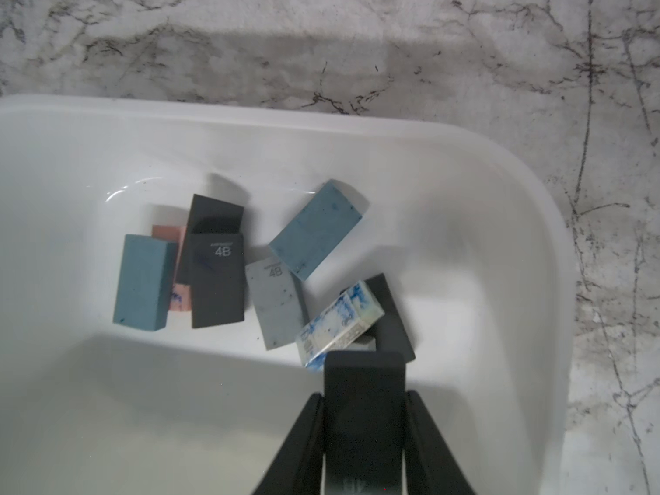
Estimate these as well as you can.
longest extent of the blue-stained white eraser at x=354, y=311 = 46 millimetres
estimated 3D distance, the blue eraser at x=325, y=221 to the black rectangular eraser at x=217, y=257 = 58 millimetres
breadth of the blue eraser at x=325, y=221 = 24 millimetres
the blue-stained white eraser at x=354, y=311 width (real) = 20 millimetres
